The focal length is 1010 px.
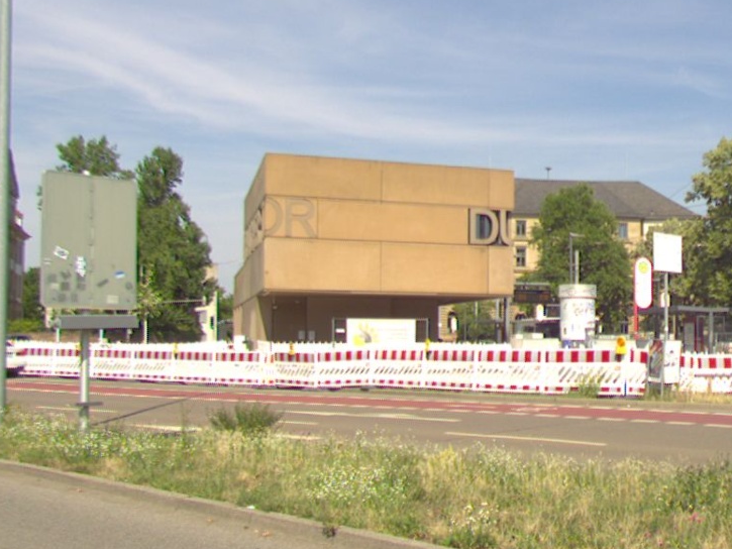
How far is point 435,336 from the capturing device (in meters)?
41.5

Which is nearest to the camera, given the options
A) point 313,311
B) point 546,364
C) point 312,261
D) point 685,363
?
point 685,363

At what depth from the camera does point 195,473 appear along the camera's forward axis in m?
10.2

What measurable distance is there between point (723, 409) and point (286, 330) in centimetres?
2407

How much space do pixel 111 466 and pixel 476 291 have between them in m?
27.5

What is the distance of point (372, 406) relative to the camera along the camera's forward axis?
72.6 feet

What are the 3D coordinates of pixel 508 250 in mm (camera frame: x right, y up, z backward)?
(5361, 889, -38008)

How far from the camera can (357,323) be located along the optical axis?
124 feet

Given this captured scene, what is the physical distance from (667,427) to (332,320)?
25.7 metres

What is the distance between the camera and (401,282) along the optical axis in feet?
122

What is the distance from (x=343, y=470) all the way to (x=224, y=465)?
6.09 ft

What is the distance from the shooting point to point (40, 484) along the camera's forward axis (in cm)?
1027

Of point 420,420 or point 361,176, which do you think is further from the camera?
point 361,176

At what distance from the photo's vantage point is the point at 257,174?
39.1 metres

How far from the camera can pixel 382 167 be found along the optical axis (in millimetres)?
37439

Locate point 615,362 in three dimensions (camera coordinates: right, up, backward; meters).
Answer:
(5.15, -1.79, -20.42)

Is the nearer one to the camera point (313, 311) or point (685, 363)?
point (685, 363)

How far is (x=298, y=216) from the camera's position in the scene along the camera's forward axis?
3680cm

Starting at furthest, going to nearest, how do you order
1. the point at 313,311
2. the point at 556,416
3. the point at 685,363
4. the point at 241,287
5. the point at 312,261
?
1. the point at 241,287
2. the point at 313,311
3. the point at 312,261
4. the point at 685,363
5. the point at 556,416

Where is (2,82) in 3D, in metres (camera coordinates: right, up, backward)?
(-4.82, 2.54, -15.27)

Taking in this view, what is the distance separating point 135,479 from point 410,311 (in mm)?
32276

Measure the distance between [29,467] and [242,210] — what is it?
37.8 meters

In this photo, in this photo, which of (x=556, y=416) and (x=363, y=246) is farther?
(x=363, y=246)
